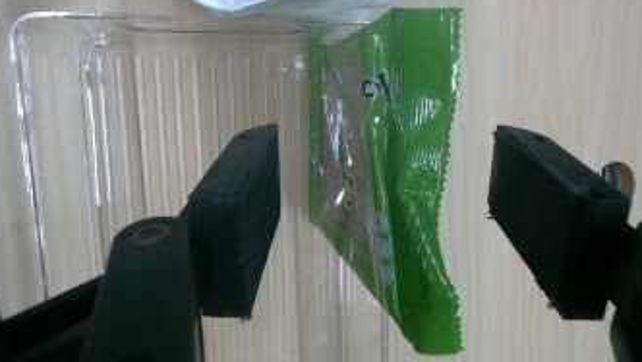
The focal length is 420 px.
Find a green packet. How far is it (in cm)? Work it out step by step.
Pixel: (385, 72)
Opposite edges: (383, 16), (385, 308)
Apparent size = sqrt((385 - 383)^2 + (308 - 16)^2) = 292 px
Actual size ≈ 10.5 cm
Distance from the camera = focal length * actual size / apparent size = 420 * 10.5 / 292 = 15.1 cm
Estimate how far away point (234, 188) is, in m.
0.07
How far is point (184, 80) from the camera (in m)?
0.25
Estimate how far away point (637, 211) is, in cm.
37.2
